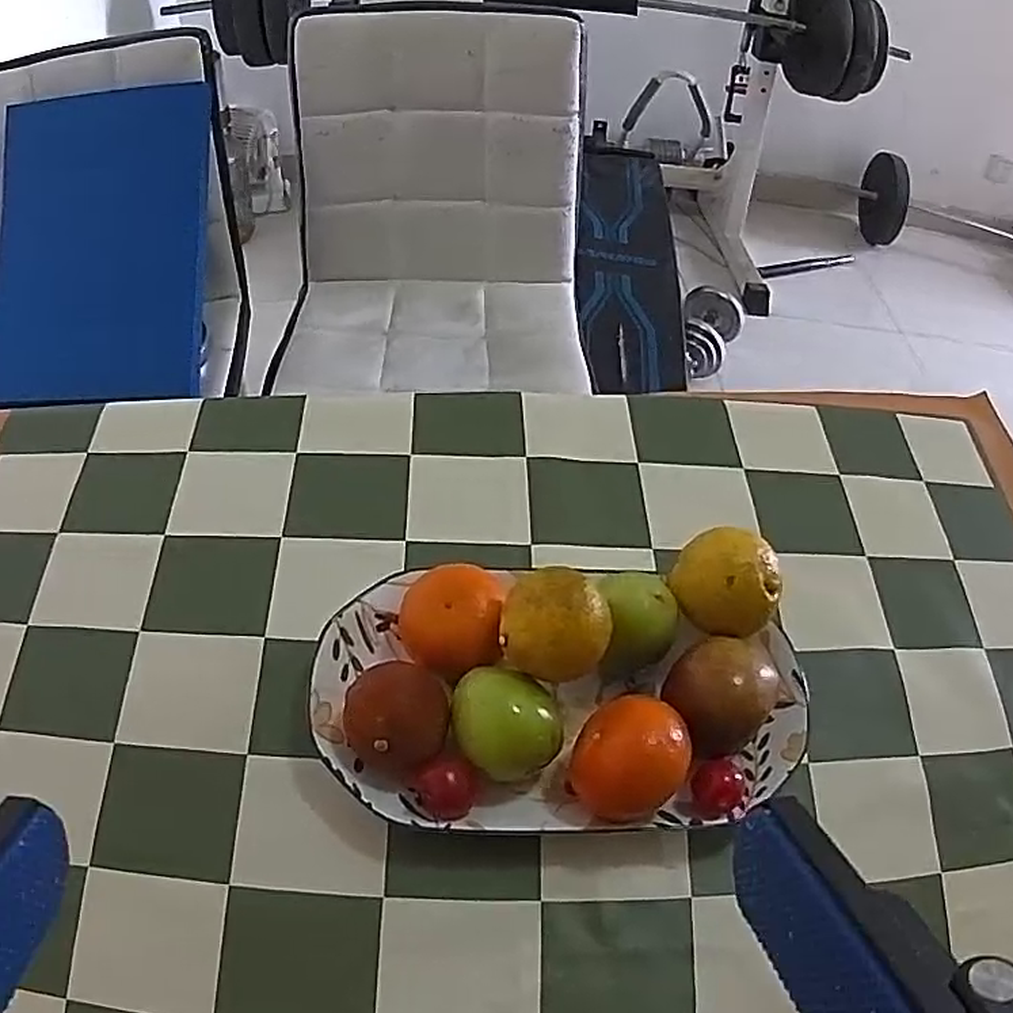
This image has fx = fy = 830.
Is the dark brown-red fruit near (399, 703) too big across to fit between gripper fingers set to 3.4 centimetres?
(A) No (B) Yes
B
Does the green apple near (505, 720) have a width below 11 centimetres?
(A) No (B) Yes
B
